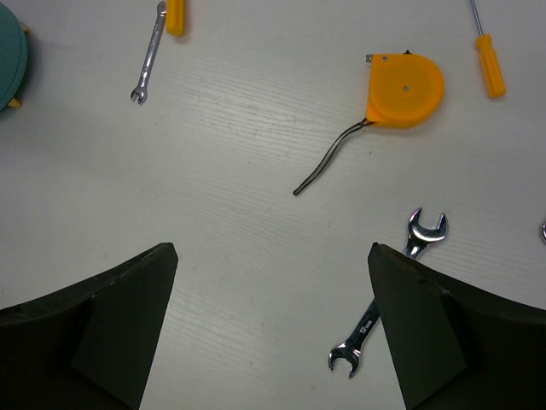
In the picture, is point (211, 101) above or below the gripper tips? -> above
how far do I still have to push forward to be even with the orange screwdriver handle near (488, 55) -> 17.3 centimetres
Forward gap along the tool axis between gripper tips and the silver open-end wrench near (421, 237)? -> 6.9 centimetres
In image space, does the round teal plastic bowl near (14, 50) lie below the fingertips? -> no
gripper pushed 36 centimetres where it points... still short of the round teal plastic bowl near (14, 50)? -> no
